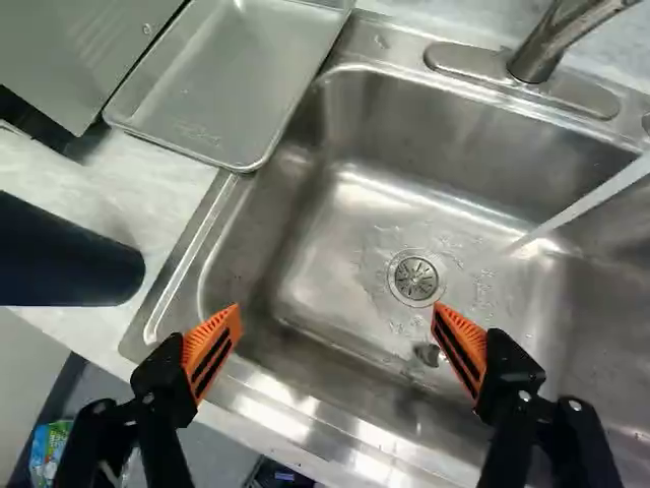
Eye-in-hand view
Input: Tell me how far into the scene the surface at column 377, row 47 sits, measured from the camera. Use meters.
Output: It's about 0.341 meters away.
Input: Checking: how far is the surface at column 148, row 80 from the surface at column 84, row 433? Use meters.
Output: It's about 0.422 meters.
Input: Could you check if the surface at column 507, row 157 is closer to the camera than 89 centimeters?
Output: yes
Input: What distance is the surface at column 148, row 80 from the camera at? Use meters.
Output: 0.327 meters from the camera.
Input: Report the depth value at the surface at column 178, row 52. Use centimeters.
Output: 34.4 centimeters.
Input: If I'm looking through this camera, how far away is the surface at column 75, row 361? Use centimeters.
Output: Looks like 105.1 centimeters.
